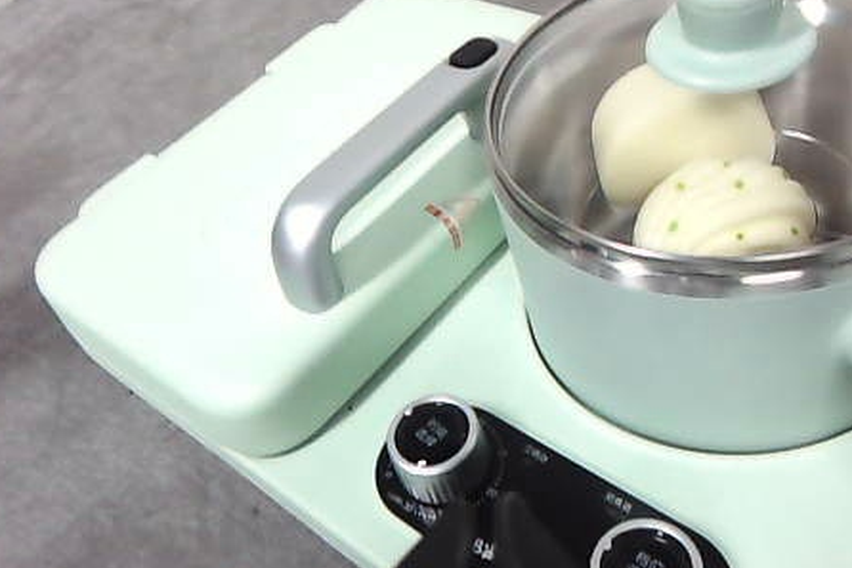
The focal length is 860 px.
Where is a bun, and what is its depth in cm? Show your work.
Position in the image: (707, 173)
Edge pixels: (640, 205), (814, 205)
Size in the image = 814 - 640 = 174 px
Physical size ≈ 5.6 cm
Depth = focal length * physical size / size in the image = 860 * 5.6 / 174 = 27.7 cm
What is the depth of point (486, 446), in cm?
29.4
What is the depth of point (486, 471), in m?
0.296
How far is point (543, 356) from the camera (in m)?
0.333
